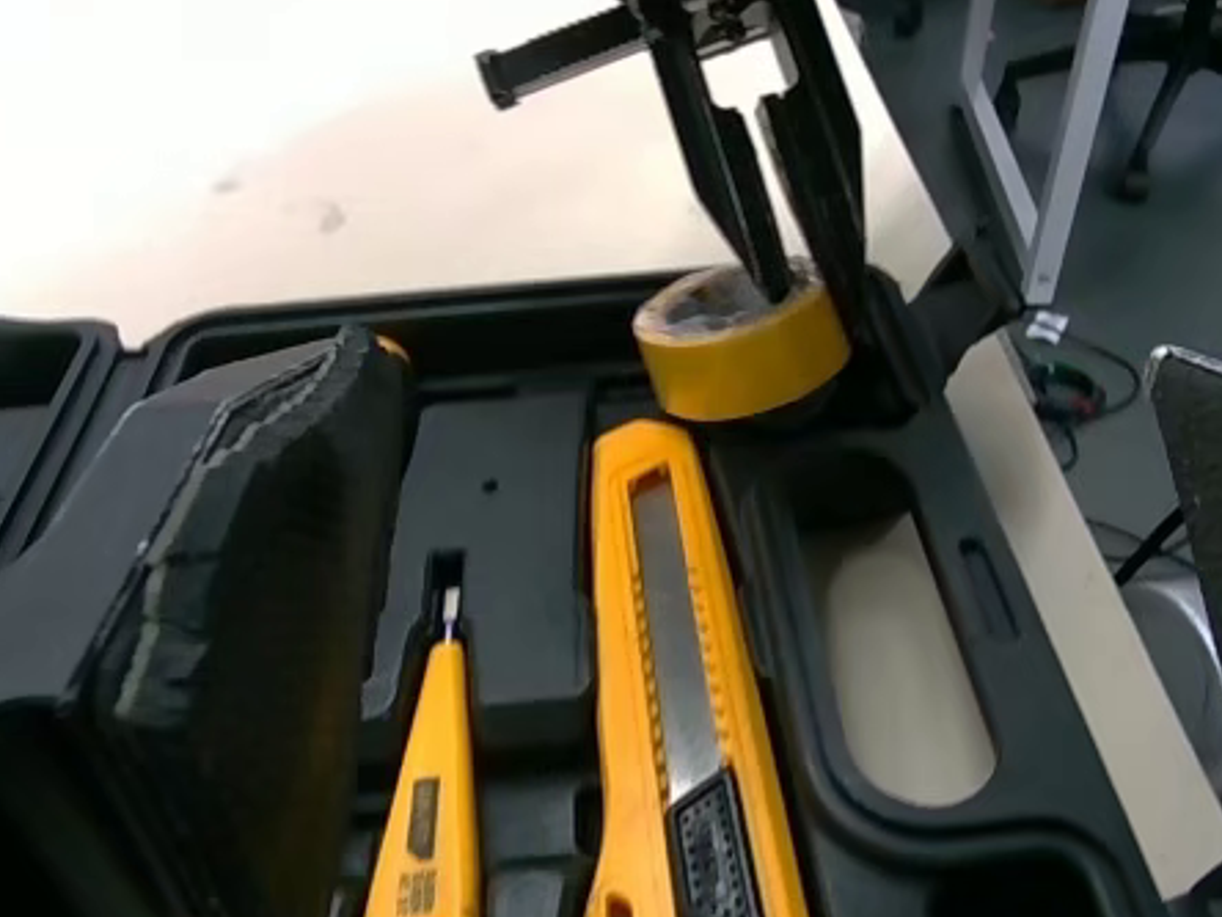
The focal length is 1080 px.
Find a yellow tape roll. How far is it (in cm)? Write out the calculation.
Location: (749, 340)
Edges: (649, 370), (831, 309)
Span in pixels = sqrt((831 - 649)^2 + (370 - 309)^2) = 192 px
Physical span: about 4.2 cm
Depth = focal length * physical span / span in pixels = 1080 * 4.2 / 192 = 23.6 cm
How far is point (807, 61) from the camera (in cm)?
23.0
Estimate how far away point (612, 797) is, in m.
0.181
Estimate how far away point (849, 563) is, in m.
0.238
